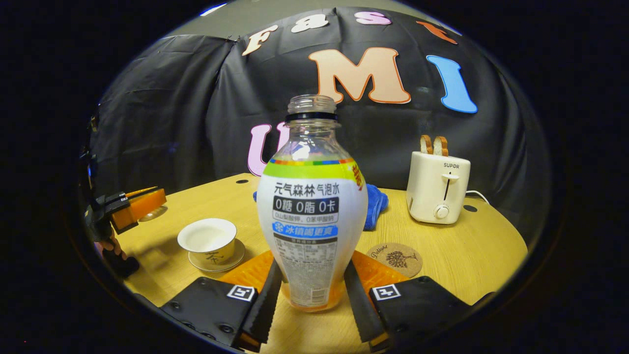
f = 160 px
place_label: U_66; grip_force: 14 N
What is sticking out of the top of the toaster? Two slices of bread are sticking out of the top of the toaster.
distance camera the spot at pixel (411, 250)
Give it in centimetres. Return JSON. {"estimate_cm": 19.9}
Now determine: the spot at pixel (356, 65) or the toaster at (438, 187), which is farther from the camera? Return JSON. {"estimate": "spot at pixel (356, 65)"}
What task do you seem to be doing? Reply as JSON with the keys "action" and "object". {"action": "gripping", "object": "plastic drink bottle"}
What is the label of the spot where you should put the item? U_66
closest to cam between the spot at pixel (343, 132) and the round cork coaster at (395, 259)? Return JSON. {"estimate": "round cork coaster at (395, 259)"}
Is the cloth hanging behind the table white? No, it's black.
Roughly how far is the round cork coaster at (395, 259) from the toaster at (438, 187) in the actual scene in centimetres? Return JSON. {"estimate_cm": 18.7}
